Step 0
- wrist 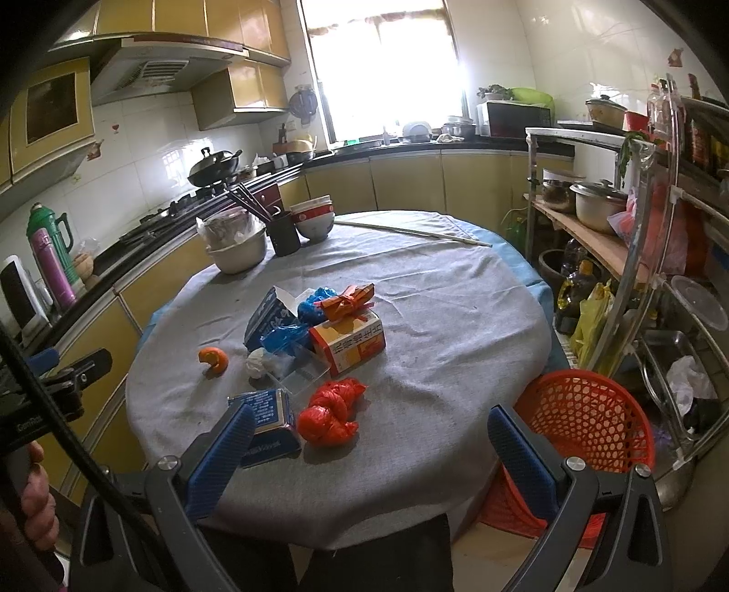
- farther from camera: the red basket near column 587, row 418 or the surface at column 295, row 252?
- The surface at column 295, row 252
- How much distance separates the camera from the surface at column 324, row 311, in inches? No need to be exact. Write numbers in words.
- Thirteen inches
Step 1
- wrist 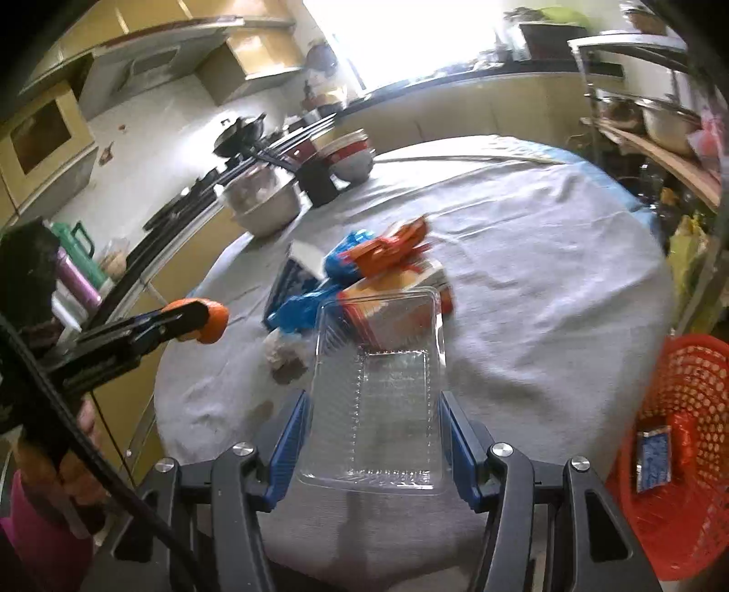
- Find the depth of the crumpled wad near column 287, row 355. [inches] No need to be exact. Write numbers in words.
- Ten inches
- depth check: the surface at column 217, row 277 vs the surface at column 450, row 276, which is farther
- The surface at column 217, row 277
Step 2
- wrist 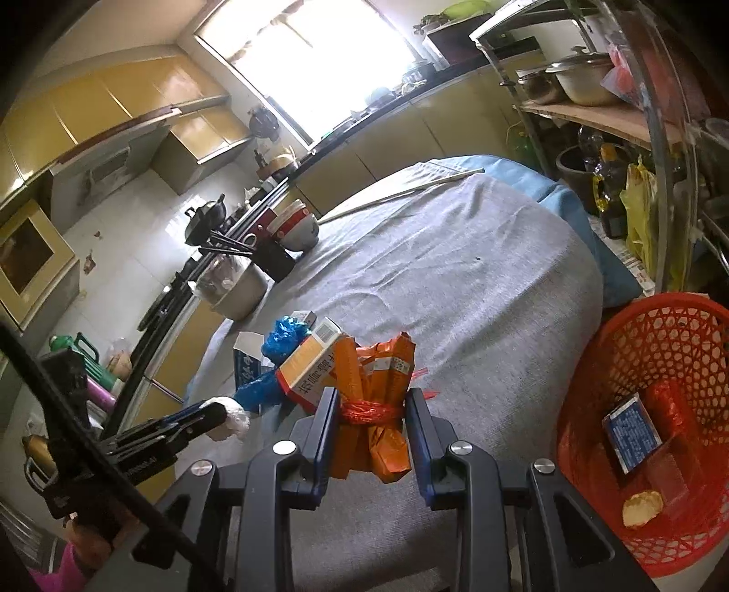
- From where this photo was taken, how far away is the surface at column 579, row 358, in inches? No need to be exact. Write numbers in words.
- Seven inches
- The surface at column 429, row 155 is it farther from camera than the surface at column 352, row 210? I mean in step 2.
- Yes
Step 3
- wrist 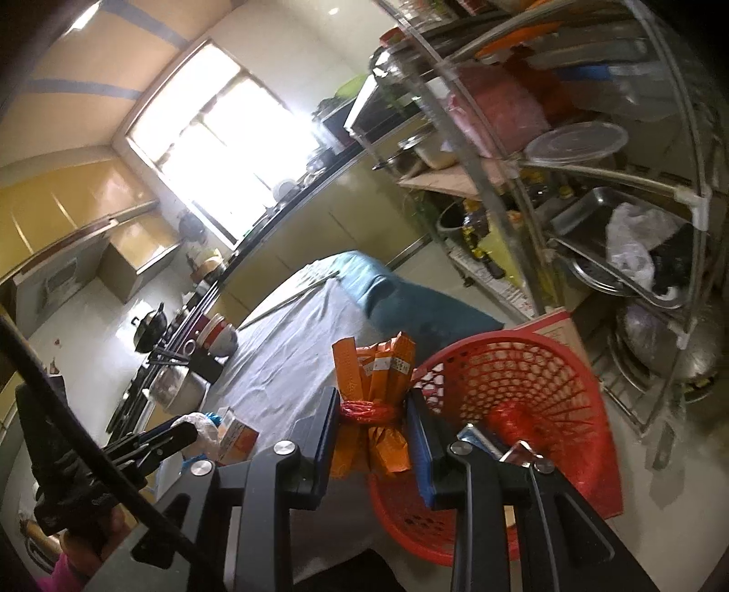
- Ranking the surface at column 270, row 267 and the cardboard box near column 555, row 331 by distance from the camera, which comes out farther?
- The surface at column 270, row 267
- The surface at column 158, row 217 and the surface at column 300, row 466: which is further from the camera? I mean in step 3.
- The surface at column 158, row 217
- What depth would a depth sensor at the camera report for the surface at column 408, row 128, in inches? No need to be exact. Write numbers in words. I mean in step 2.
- Forty-nine inches
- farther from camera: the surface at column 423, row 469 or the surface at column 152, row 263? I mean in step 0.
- The surface at column 152, row 263
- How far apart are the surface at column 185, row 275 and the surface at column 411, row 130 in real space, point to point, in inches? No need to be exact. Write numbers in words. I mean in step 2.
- Fifty-two inches
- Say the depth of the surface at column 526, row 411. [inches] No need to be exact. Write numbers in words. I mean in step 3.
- Twelve inches
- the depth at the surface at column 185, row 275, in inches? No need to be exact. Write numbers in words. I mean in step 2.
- Thirty-nine inches
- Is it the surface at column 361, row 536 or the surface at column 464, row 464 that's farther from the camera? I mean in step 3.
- The surface at column 361, row 536
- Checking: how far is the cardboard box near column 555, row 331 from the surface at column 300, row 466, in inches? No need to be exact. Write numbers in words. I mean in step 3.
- Seventeen inches
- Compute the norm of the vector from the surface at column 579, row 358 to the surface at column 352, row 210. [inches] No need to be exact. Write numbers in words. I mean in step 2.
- Twenty-four inches
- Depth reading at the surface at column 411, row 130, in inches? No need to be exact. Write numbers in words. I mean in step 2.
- Forty-nine inches
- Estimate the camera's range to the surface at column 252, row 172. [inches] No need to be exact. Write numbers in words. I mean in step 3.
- Seventy-four inches
